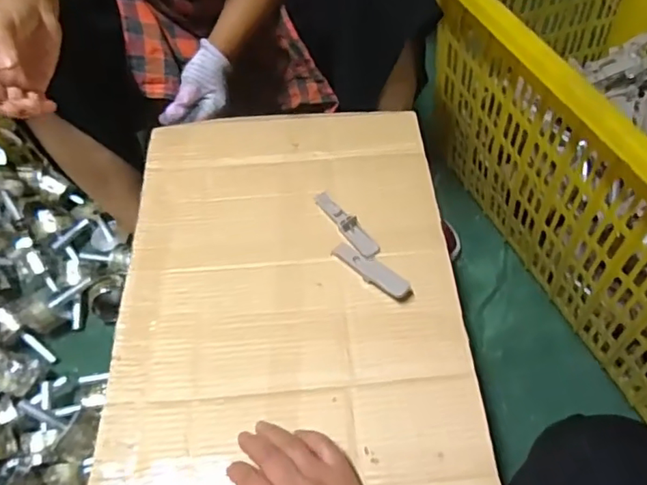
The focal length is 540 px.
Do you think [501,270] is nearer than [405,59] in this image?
No

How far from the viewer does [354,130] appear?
703mm

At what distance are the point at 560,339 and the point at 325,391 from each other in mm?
481

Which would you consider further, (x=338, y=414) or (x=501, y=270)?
(x=501, y=270)

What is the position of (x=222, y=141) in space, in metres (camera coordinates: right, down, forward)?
(-0.129, -0.130, 0.703)

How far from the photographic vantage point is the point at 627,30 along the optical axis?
1117 millimetres

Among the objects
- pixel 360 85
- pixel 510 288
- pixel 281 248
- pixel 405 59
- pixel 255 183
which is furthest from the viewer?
pixel 510 288

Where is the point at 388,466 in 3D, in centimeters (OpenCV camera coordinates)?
(5.6, 19.4, 46.4)

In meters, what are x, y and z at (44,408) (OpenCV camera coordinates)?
(-0.369, 0.220, 0.737)

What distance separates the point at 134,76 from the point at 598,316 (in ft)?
2.452

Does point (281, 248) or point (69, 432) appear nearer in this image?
point (281, 248)

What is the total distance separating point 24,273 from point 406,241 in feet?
2.074

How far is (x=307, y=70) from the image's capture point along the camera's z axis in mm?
839

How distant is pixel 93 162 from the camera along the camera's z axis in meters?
0.763

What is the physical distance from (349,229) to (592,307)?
410 millimetres

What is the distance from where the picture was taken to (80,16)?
2.351 ft

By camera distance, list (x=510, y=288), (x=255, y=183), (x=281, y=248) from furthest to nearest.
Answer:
(x=510, y=288) > (x=255, y=183) > (x=281, y=248)

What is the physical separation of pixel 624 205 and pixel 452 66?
1.268 ft

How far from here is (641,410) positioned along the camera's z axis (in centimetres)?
76.0

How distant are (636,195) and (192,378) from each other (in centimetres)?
51.0

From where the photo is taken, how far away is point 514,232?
2.935 feet

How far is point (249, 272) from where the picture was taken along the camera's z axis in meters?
0.582

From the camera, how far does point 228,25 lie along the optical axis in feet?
2.540
